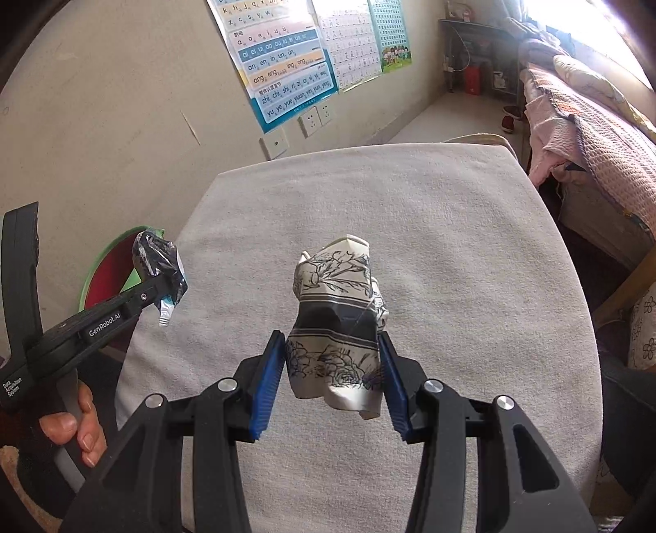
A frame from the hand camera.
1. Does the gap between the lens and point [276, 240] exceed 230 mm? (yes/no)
Yes.
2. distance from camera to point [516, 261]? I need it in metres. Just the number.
0.200
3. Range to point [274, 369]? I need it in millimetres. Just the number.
96
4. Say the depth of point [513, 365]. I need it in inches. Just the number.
6.0
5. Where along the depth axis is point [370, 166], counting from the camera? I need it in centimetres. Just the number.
33.4
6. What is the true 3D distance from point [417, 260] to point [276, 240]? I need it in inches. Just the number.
6.3
